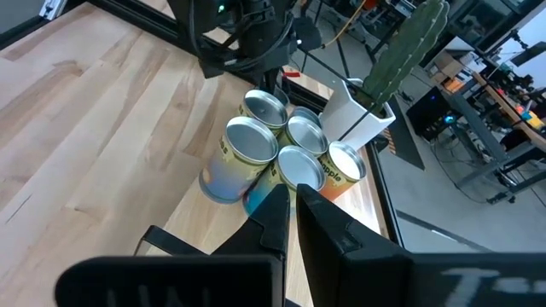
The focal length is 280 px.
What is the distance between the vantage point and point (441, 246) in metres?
2.10

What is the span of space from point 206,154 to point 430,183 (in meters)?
2.80

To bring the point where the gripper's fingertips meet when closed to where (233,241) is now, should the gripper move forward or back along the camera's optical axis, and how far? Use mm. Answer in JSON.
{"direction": "back", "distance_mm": 46}

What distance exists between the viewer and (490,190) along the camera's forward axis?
3.24 m

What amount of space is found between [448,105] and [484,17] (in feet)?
6.03

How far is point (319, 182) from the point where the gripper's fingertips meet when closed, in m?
0.23

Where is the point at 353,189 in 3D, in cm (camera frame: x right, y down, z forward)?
(17.5, 7.8, 58.8)

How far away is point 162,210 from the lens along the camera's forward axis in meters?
0.36

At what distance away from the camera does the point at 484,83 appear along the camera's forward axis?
316.6 cm

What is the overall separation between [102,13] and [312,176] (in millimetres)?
540

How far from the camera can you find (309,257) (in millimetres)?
84

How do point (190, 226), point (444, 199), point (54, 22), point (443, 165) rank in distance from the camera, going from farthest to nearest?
point (443, 165)
point (444, 199)
point (54, 22)
point (190, 226)

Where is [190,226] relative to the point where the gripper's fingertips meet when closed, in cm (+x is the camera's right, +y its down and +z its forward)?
(-10.2, 6.6, 20.9)

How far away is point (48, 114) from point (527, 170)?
4.41m

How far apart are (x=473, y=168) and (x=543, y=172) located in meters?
0.60

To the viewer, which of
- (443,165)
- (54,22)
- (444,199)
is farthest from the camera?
(443,165)

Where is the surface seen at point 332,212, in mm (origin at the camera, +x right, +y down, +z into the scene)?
(18, 17, 80)

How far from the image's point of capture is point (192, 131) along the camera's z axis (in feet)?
1.54

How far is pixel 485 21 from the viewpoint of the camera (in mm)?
3896

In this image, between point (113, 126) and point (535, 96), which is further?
point (535, 96)

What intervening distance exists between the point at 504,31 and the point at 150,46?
16.093 ft

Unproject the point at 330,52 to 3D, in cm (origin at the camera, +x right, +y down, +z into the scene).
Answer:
(76.7, -128.3, 354.8)

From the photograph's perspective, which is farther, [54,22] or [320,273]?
[54,22]

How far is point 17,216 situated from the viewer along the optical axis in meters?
0.28

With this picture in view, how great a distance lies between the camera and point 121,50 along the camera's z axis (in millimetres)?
510

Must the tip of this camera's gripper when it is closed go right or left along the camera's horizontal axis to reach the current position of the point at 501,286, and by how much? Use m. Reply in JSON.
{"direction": "right", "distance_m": 0.019}

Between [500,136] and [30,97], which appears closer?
[30,97]
